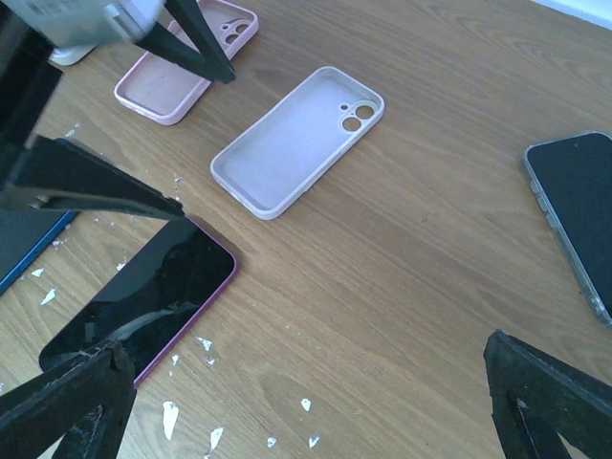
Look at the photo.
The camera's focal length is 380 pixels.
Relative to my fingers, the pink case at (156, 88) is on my left.
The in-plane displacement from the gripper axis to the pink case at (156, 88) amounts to 15 cm left and 4 cm up.
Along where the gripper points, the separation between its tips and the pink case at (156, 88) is 31 cm.
